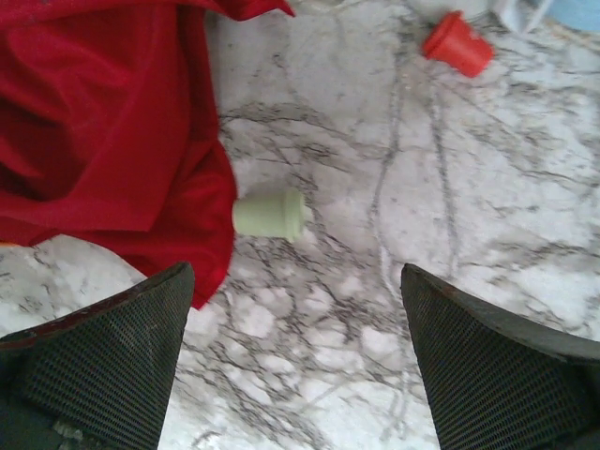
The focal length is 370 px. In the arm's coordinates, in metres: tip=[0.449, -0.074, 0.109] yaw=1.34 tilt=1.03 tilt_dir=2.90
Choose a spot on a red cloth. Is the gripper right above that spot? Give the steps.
Red cloth: at (115, 163)
Spot straight below the gripper: (285, 275)
Error right in the image ≈ -0.085 m
Error up in the image ≈ 0.053 m
Image right, in the arm's axes = (cos(yaw), sin(yaw)) = (cos(1.34), sin(1.34)) = (0.229, 0.973)
Image up, in the arm's axes = (-sin(yaw), cos(yaw)) = (-0.973, 0.229)
Move = error right · image right + error up · image up = -0.085 · (0.229, 0.973) + 0.053 · (-0.973, 0.229) = (-0.071, -0.071) m
Target = tip + move = (0.449, -0.074) + (-0.071, -0.071) = (0.378, -0.145) m
Distance to move = √((-0.071)² + (-0.071)²) = 0.100 m
Lined up (within 0.02 m)? 0.100 ≥ 0.02, so no
